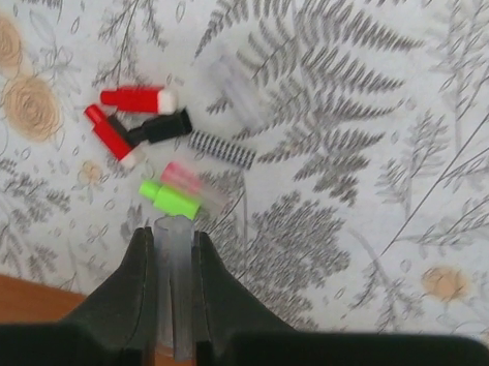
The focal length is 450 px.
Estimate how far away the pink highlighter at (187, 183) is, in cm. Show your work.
Physical size ≈ 3.9 cm
Edges: (165, 168), (224, 207)
Size in the image = √((224 - 165)² + (207 - 168)²) = 71 px
Distance from the camera = focal length × physical size / size in the image = 450 × 3.9 / 71 = 24.7 cm
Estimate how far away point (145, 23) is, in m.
0.224
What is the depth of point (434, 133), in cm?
20.3
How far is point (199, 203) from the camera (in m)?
0.249
